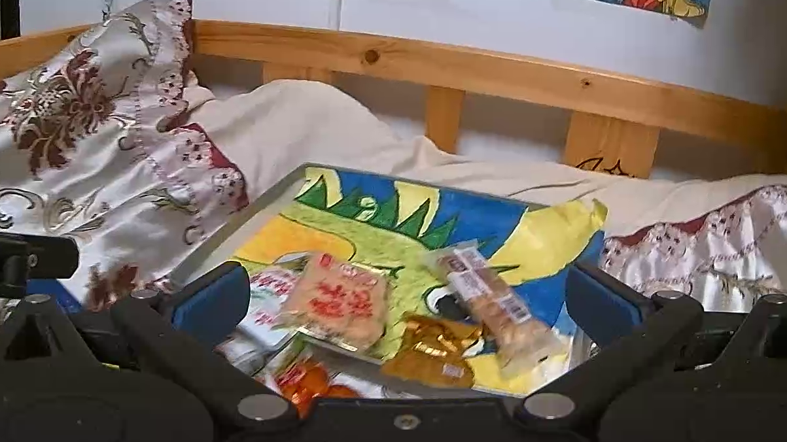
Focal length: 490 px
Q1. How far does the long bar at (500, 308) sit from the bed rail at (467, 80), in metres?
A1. 0.333 m

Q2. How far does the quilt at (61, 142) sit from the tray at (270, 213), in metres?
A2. 0.280 m

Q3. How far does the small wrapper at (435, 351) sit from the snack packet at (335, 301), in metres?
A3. 0.088 m

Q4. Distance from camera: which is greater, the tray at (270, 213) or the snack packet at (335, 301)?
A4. The tray

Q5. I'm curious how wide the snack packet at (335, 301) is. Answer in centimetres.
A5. 7.8 cm

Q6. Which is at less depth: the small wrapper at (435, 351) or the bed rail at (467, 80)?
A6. The small wrapper

